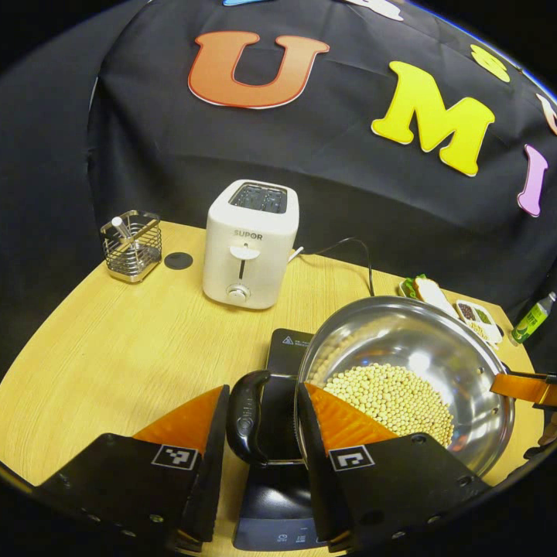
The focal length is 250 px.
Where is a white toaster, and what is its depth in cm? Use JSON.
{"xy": [251, 229], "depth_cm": 27.7}
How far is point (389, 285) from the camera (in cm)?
51.0
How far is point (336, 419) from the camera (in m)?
0.098
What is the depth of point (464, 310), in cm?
45.4
